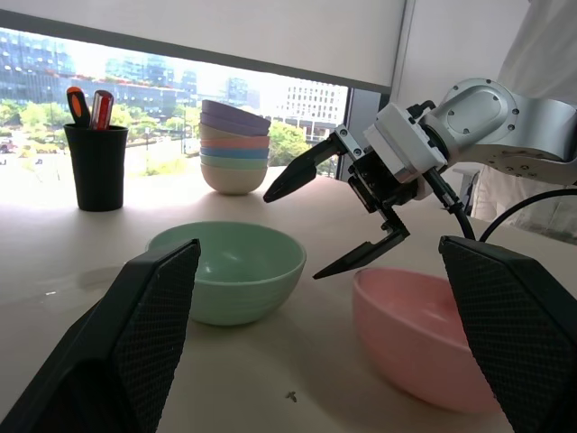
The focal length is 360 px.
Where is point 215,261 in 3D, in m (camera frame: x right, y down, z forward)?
(-0.074, 0.045, 0.367)

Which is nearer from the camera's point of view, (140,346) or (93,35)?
(140,346)

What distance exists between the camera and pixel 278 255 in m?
0.337

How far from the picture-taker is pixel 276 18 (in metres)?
0.857

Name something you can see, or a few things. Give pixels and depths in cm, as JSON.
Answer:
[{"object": "green bowl", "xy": [229, 266], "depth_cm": 36.3}, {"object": "pink bowl", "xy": [425, 334], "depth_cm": 19.8}]

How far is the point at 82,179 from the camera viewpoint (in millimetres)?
502

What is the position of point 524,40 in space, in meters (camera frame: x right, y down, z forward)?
(0.509, -0.382, 0.754)

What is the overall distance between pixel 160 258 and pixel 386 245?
0.248 metres

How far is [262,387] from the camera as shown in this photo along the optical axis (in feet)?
0.760

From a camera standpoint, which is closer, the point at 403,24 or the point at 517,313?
the point at 517,313

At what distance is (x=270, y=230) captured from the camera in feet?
1.143

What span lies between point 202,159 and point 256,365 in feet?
1.506

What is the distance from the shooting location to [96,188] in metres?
0.509

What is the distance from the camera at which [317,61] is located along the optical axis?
0.986 m

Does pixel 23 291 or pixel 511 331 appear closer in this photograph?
pixel 511 331

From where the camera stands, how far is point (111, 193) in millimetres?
525

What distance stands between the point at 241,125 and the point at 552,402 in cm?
61.4

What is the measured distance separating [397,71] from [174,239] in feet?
3.756
